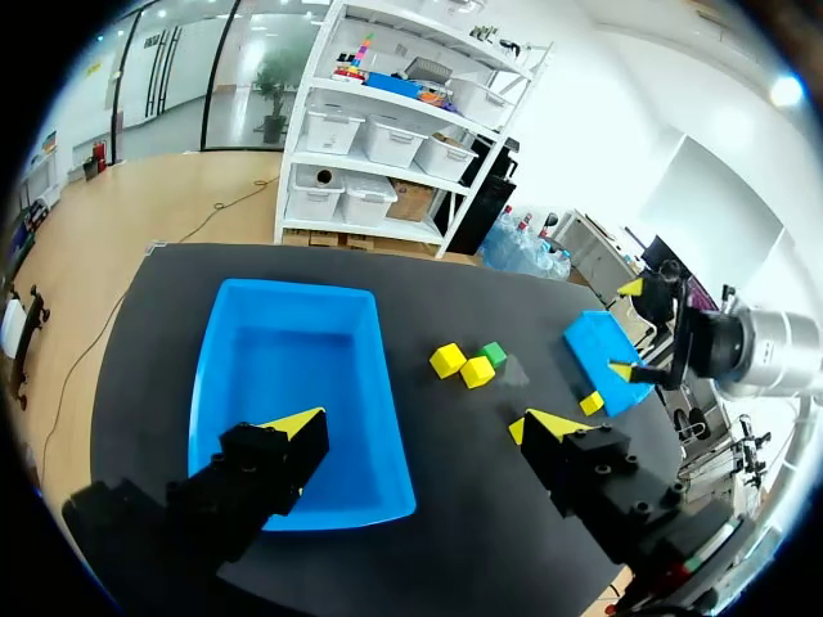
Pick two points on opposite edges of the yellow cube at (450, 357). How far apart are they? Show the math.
Actual size ≈ 3.9 cm
Edges: (435, 368), (460, 351)
Size in the image = sqrt((460 - 435)^2 + (368 - 351)^2) = 30 px
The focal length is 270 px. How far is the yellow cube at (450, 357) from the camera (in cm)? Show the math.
Distance from the camera = focal length * actual size / size in the image = 270 * 3.9 / 30 = 35.1 cm
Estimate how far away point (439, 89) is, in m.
1.127
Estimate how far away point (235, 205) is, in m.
1.429
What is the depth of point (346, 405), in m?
0.270
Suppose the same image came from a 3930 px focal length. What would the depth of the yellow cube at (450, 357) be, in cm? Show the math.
Distance from the camera = focal length * actual size / size in the image = 3930 * 3.9 / 30 = 510.9 cm
